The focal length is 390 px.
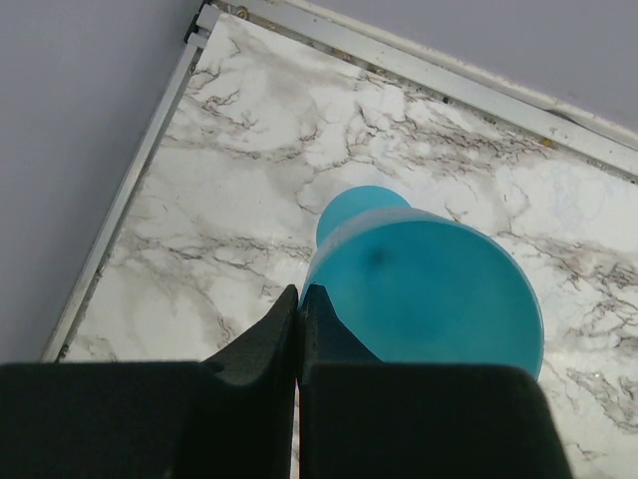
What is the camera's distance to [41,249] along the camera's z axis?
32.3 centimetres

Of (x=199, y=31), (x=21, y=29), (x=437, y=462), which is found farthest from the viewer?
(x=199, y=31)

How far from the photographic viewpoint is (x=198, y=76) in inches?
13.62

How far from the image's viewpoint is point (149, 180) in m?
0.346

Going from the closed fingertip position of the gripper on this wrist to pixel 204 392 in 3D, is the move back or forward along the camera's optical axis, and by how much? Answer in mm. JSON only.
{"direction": "back", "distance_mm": 115}

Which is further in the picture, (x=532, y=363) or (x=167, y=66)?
(x=167, y=66)

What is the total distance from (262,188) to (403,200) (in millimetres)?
121

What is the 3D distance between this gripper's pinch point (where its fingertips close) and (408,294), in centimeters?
5.4

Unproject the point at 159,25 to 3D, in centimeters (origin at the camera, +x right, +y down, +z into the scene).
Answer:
(-14.6, -19.5, 34.4)

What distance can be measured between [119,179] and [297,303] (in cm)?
31.6

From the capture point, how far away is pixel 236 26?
13.60 inches

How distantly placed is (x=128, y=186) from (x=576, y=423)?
43.7cm

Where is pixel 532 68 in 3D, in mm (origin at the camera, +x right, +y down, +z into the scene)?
(169, -142, 311)

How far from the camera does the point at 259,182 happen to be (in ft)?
1.115

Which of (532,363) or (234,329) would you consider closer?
(532,363)

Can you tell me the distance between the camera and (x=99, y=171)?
350 millimetres

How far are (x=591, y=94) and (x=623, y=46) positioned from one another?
2.28 inches

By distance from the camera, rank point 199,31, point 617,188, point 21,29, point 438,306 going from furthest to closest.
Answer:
1. point 199,31
2. point 617,188
3. point 21,29
4. point 438,306

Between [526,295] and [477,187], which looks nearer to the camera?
[526,295]

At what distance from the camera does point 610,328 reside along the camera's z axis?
1.046 feet

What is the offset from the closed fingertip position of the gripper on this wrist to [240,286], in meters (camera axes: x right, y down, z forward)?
(-0.064, 0.018, 0.189)

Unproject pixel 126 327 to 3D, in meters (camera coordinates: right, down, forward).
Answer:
(-0.174, 0.073, 0.343)

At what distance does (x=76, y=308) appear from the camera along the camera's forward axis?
0.353 metres

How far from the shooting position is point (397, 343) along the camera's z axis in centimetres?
17.3

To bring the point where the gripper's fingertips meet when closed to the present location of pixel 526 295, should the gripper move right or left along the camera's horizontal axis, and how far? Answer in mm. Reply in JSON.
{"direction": "right", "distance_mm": 82}

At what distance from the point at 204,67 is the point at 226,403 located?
364mm

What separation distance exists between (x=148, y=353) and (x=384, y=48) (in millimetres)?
339
